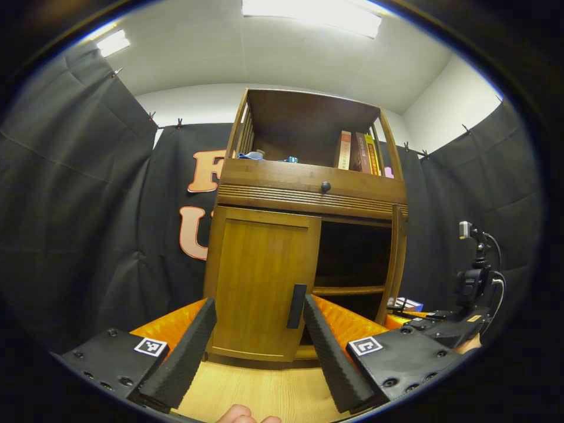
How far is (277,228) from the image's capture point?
0.496 m

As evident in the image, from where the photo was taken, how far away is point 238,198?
504mm

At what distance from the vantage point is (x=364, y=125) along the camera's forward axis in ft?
2.661

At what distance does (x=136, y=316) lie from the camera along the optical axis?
0.712 meters

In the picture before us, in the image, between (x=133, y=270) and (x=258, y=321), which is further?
(x=133, y=270)

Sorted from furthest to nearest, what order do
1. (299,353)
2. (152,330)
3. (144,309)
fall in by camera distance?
1. (144,309)
2. (299,353)
3. (152,330)

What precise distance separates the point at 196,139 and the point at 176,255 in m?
0.946

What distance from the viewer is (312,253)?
49.0 centimetres

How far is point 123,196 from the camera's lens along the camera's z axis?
81.6 cm

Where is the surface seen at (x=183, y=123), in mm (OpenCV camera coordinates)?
(-832, -888, 1312)

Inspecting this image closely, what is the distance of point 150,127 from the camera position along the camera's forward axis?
104.5cm

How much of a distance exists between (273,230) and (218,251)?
0.160 metres

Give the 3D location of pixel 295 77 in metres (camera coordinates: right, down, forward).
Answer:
(0.250, -1.939, 1.818)

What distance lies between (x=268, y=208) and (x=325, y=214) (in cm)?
16.1

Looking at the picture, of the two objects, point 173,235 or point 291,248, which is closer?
point 291,248

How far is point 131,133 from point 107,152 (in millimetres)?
289

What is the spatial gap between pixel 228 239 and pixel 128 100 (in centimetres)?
120.3

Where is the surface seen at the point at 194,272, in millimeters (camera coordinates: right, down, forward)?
(-524, 423, 995)

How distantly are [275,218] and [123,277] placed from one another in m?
1.006

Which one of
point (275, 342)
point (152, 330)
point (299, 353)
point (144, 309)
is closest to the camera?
point (152, 330)

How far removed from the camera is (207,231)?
1.021 meters

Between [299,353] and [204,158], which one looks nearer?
[299,353]

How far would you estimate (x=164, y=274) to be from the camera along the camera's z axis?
994 millimetres
